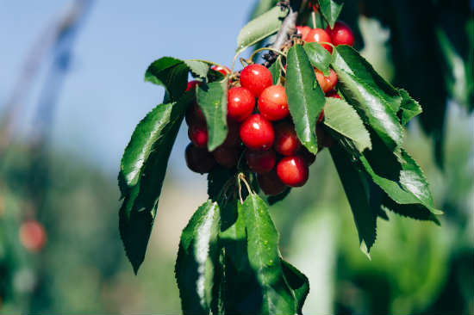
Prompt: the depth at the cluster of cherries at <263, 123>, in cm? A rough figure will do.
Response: roughly 35 cm

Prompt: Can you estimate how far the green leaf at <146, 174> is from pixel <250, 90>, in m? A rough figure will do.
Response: roughly 0.08 m

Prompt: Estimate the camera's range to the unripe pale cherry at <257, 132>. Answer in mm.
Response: roughly 348 mm

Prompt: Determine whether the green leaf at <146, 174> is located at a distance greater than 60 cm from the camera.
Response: no

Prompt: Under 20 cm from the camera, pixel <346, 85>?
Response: no

